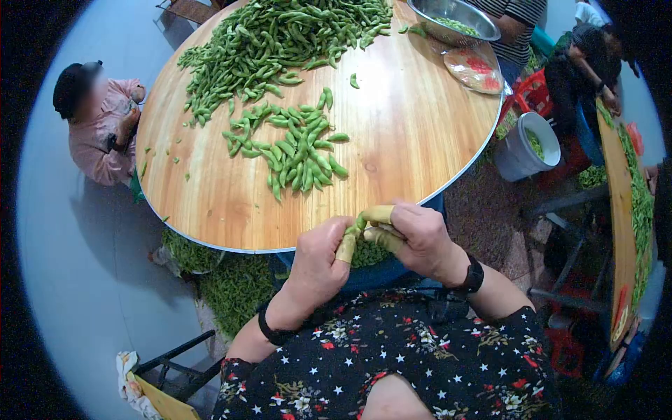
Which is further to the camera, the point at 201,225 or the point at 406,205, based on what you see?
the point at 201,225

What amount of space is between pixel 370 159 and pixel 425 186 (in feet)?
0.32

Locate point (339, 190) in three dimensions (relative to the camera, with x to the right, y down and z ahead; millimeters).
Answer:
(-8, -33, 326)

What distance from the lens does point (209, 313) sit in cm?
107.6

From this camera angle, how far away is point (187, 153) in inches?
14.45

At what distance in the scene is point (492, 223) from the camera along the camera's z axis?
1011mm

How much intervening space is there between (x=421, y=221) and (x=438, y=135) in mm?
202

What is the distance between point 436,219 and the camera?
20.8 centimetres

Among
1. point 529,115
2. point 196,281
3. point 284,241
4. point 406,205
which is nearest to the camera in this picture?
point 406,205

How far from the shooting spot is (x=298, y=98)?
357 mm

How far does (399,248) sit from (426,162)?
0.17 meters

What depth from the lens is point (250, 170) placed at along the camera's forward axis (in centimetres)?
34.2

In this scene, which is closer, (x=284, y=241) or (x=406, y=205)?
(x=406, y=205)

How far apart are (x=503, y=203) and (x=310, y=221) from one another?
120.8 cm

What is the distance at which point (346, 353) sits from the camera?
8.30 inches

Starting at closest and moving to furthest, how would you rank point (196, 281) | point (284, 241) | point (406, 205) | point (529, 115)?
point (406, 205) → point (284, 241) → point (529, 115) → point (196, 281)

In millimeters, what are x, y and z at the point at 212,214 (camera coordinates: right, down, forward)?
(-242, 4, 340)

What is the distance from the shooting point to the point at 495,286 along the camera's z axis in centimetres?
27.2

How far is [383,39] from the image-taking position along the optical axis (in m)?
0.38

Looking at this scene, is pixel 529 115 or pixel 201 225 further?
pixel 529 115

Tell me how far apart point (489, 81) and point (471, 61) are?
60 mm

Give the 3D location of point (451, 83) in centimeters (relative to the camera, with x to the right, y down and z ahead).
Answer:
(21.7, -26.2, 33.8)

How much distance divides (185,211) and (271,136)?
9.29 inches
